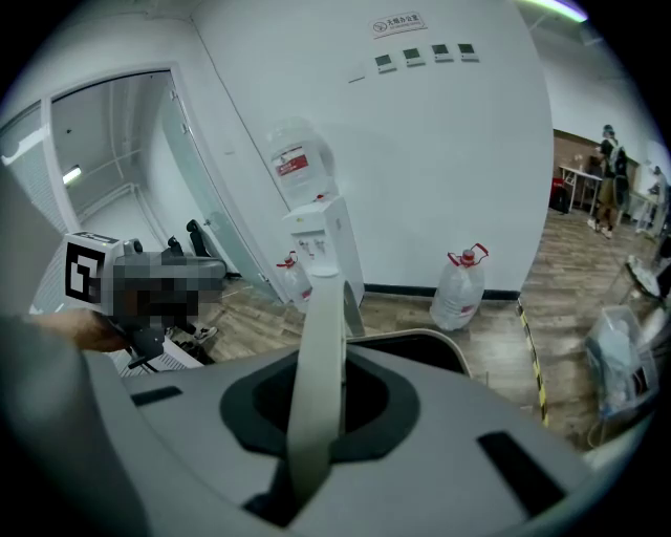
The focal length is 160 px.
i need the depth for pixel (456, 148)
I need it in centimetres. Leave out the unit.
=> 48.9
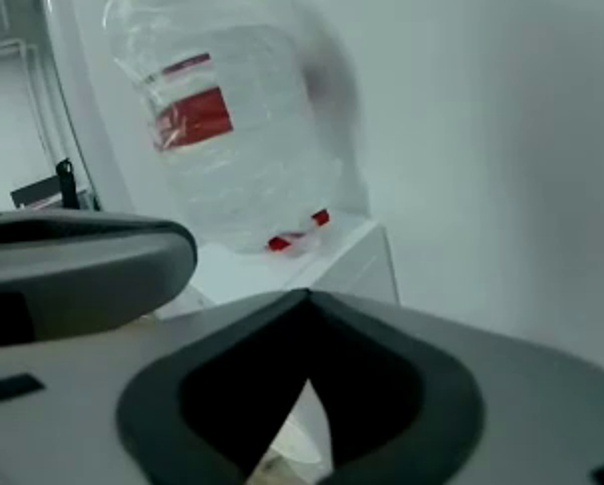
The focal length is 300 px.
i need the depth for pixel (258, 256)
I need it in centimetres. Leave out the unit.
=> 45.4
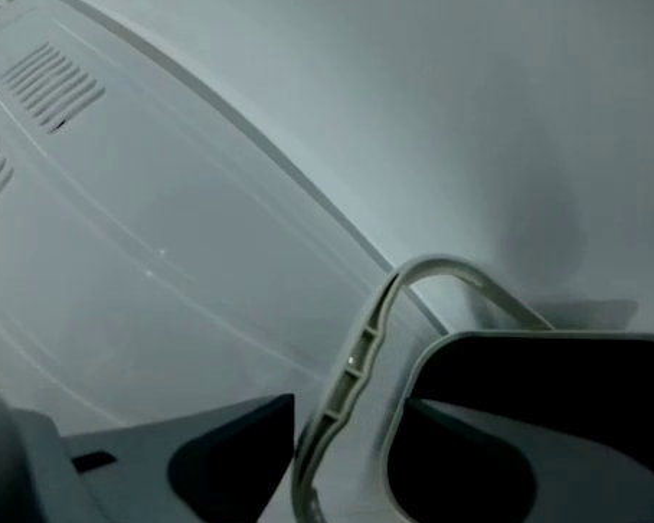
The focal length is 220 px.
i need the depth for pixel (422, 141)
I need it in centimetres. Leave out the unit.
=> 10.4
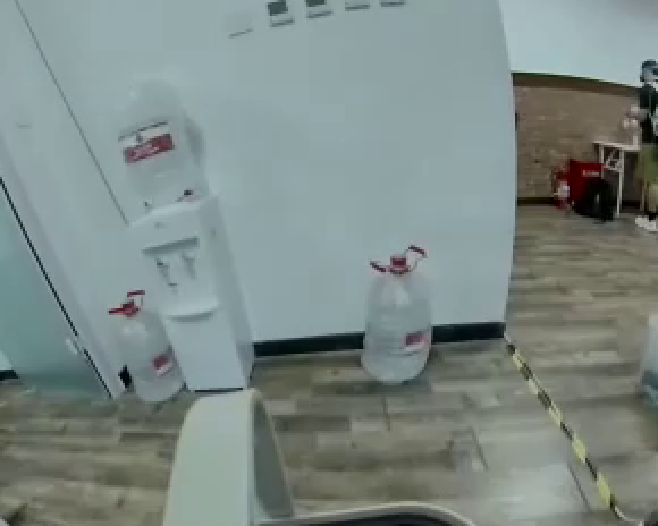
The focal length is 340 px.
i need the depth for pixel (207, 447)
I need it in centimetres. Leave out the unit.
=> 8.5
